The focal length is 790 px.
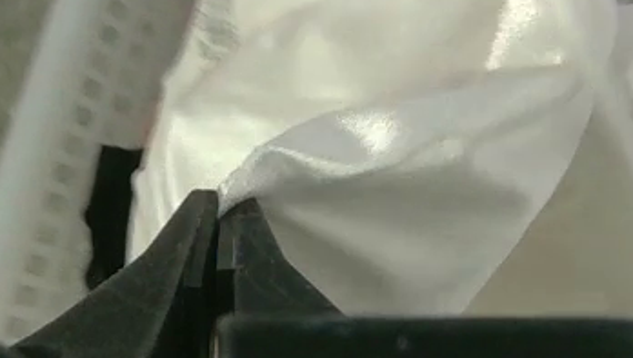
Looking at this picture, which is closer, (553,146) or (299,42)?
(553,146)

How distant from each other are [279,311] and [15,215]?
185 millimetres

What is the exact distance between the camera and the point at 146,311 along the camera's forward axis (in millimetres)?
88

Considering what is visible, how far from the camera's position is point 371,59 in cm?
16.3

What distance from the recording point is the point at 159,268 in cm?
10.2

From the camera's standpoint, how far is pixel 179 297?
3.64 inches

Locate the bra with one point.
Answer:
(452,102)

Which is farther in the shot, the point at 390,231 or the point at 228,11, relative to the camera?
the point at 228,11

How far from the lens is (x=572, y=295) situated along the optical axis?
16.0 cm

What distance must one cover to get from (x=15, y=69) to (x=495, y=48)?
1.087ft

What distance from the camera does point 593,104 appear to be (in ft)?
0.470

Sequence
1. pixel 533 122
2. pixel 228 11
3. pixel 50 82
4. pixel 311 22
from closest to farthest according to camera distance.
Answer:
pixel 533 122, pixel 311 22, pixel 228 11, pixel 50 82

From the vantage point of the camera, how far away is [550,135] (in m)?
0.140

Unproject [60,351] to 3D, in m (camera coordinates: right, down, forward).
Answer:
(-0.025, 0.017, 0.076)

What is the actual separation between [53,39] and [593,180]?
7.32 inches

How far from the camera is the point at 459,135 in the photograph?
0.449 feet

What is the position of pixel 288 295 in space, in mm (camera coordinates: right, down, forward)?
(-4, 13, 94)

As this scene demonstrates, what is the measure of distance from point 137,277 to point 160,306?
0.011 meters
